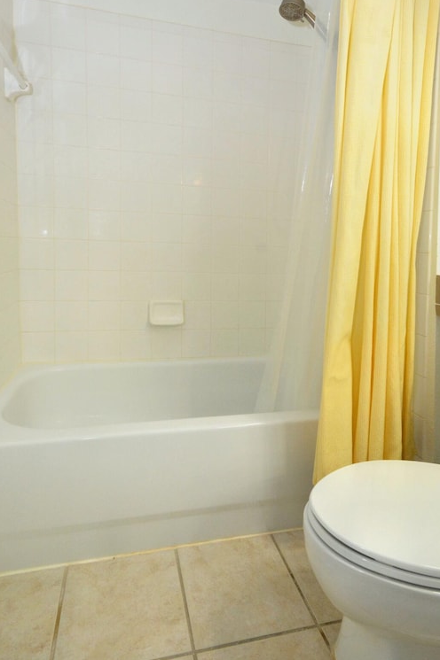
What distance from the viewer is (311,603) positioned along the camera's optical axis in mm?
1144

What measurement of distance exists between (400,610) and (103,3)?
2.38 meters

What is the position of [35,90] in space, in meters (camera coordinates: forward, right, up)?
(1.62, -0.86, 1.13)

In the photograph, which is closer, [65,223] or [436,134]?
[436,134]

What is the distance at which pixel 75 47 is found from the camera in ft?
5.33

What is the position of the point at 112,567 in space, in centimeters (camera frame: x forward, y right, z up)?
(123, -34, -73)

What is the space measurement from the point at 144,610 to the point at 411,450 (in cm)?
97

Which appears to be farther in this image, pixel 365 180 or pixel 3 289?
pixel 3 289

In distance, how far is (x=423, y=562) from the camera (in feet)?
2.25

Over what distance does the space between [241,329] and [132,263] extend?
0.71 metres

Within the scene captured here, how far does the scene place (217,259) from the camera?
6.66 feet

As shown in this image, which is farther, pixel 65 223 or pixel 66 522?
pixel 65 223

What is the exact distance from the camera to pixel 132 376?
1.92 metres

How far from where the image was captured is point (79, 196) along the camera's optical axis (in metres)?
1.76

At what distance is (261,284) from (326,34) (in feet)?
4.01

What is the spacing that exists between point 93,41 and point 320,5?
1.12 m

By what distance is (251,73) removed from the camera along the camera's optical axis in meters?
1.90

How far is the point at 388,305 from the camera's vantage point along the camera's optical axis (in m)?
1.18

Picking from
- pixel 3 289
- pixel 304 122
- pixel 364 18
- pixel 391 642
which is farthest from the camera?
pixel 3 289

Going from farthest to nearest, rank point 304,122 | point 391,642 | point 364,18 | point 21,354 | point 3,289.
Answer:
point 21,354, point 3,289, point 304,122, point 364,18, point 391,642

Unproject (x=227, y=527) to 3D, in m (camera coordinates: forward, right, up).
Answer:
(1.36, 0.02, -0.66)

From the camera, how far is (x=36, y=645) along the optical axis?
984 millimetres

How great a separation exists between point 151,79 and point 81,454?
1741 mm
